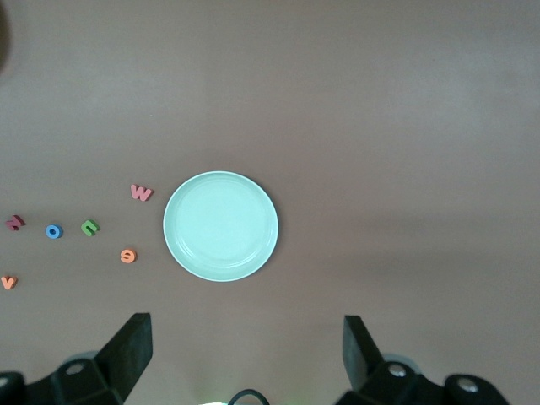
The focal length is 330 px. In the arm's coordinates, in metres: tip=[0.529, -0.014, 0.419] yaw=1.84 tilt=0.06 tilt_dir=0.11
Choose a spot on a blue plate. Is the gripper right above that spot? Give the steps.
Blue plate: pixel (220, 218)
Going straight down, the gripper lands at: (265, 198)
Offset right in the image ≈ -0.081 m
Offset up in the image ≈ -0.040 m
Image right, in the arm's axes = (cos(yaw), sin(yaw)) = (cos(1.84), sin(1.84)) = (-0.266, 0.964)
Image up, in the arm's axes = (-sin(yaw), cos(yaw)) = (-0.964, -0.266)
Move = offset right · image right + offset up · image up = -0.081 · (-0.266, 0.964) + (-0.040) · (-0.964, -0.266) = (0.060, -0.067) m
New position = tip + move = (0.529, -0.014) + (0.060, -0.067) = (0.589, -0.081) m
Distance to move = √(0.060² + (-0.067)²) = 0.090 m
Lined up (within 0.02 m)? 0.090 ≥ 0.02, so no
